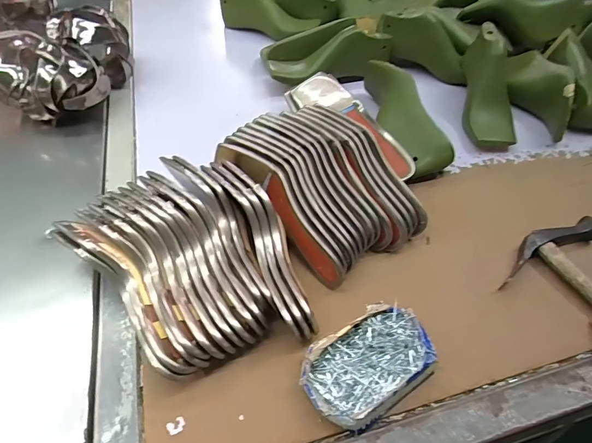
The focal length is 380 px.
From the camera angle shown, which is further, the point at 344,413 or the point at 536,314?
the point at 536,314

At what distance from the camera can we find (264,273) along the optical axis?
40.0 centimetres

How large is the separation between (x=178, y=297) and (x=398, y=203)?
0.907 feet

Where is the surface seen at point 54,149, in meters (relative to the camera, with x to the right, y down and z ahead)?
(-0.389, -0.117, 0.615)

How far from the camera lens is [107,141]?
1.961ft

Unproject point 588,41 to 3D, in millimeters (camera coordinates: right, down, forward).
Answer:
(526, -324, 686)

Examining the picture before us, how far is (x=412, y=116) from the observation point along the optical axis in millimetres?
543

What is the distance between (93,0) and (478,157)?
0.958 m

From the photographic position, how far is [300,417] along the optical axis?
353 mm

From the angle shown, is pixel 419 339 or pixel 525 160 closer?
pixel 419 339

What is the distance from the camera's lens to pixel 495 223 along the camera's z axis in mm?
683

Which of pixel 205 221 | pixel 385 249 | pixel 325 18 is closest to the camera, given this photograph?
pixel 205 221

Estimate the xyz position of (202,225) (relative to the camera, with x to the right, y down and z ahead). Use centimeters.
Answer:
(-10.2, 0.4, 41.9)

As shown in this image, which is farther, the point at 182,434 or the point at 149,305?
the point at 149,305

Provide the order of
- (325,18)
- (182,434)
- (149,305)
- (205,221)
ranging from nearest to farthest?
1. (182,434)
2. (149,305)
3. (205,221)
4. (325,18)

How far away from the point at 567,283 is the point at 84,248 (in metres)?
0.537

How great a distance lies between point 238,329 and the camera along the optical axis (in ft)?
1.192

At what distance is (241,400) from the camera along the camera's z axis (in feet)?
1.180

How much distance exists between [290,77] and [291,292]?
39.9 cm

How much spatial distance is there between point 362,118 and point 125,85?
1.426 ft

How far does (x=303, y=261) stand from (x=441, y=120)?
1.342ft

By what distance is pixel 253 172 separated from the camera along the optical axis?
49.1 centimetres

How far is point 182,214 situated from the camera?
0.412 m
